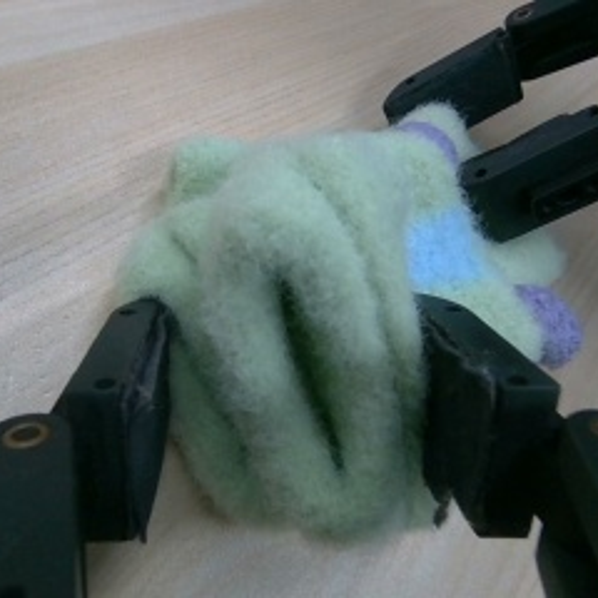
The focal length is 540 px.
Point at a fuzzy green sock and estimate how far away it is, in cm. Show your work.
Position in the image: (300, 362)
Edge pixels: (320, 135), (383, 524)
Apparent size = sqrt((383 - 320)^2 + (524 - 135)^2) = 394 px
True size: about 6.3 cm
Depth = focal length * true size / apparent size = 540 * 6.3 / 394 = 8.6 cm
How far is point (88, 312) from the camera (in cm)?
11.2
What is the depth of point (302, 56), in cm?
17.9
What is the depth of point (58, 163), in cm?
12.2
